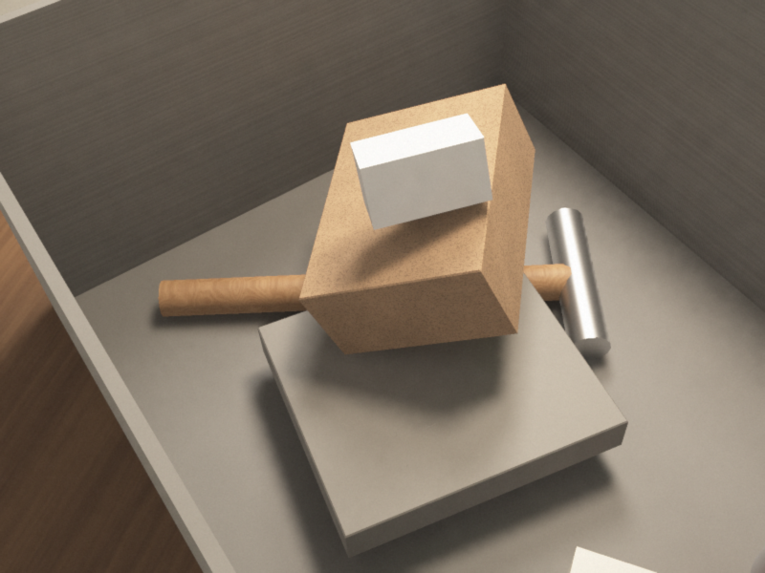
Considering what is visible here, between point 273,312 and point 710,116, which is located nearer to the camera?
point 710,116

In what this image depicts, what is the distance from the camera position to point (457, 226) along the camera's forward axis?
487 mm

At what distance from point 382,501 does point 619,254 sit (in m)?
0.270

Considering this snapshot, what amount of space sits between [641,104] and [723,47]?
90 millimetres

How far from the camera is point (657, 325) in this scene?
0.606 m

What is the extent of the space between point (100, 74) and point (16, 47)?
5.3cm

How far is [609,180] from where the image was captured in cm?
68.7

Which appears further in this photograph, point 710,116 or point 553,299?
point 553,299

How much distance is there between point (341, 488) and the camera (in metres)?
0.490

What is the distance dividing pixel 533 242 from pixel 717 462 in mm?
199

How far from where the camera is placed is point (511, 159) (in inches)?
20.99

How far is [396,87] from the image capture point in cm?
68.4

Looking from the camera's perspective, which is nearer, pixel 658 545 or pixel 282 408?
pixel 658 545

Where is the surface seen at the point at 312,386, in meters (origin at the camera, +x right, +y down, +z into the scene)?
(-0.041, 0.059, 0.534)

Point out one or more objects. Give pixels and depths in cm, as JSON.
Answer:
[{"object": "box", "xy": [428, 256], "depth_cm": 48.2}]

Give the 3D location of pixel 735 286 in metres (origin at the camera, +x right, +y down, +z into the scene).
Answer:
(0.242, 0.000, 0.622)

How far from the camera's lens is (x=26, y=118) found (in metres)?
0.519

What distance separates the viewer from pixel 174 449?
56.1cm
